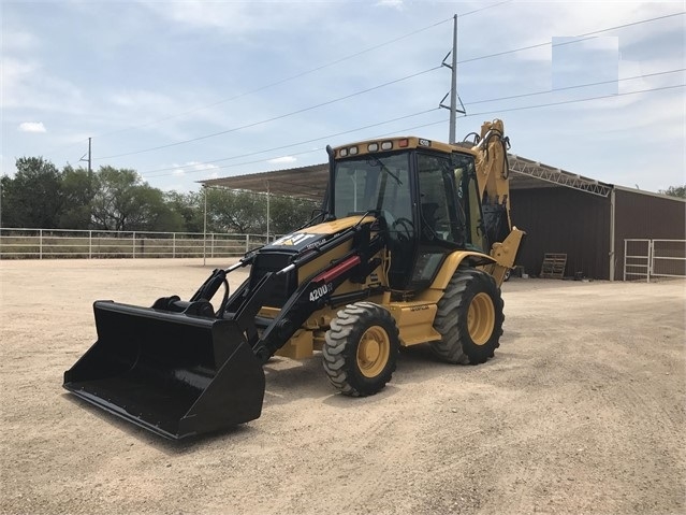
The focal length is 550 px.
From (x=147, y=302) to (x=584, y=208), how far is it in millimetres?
17671

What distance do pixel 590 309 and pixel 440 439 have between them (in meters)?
9.15

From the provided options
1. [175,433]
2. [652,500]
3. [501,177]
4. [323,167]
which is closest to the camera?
[652,500]

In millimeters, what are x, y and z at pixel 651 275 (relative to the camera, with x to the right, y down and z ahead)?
(12226, 724, 21859)

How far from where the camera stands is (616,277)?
21.8m

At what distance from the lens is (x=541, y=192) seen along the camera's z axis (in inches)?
922

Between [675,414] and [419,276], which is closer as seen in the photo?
[675,414]

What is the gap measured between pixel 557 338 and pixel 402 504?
5.88 metres

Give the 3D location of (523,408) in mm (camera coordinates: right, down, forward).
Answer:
(1614, 1345, 4930)

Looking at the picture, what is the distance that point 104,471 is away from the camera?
3.59 meters

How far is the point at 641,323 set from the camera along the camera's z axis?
9.83m

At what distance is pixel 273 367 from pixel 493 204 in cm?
421

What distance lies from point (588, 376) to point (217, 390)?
4122 millimetres

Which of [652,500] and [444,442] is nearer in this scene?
[652,500]

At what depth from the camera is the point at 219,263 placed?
27.7 metres

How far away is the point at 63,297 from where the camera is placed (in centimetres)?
1188

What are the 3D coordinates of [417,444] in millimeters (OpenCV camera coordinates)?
(549, 1384, 4082)

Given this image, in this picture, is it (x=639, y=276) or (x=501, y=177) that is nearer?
(x=501, y=177)

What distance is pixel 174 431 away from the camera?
3.91 meters

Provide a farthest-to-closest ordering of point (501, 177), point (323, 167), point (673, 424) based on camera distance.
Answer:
point (323, 167) > point (501, 177) > point (673, 424)

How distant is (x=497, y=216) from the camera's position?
8227 mm

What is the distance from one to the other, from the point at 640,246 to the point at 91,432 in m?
23.5

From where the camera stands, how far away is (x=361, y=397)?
5152mm
